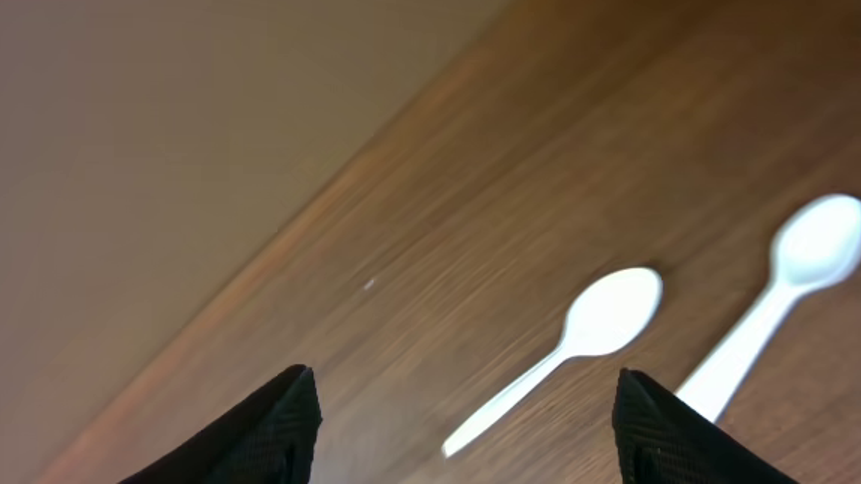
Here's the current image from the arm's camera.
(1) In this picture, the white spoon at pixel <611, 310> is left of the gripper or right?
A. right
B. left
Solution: A. right
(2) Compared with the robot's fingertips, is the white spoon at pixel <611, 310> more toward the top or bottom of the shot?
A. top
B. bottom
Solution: A. top
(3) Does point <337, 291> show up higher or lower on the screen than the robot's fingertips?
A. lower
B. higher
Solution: B. higher
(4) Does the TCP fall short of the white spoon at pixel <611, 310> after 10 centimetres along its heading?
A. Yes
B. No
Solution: A. Yes
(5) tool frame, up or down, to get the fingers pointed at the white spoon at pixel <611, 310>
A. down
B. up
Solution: A. down
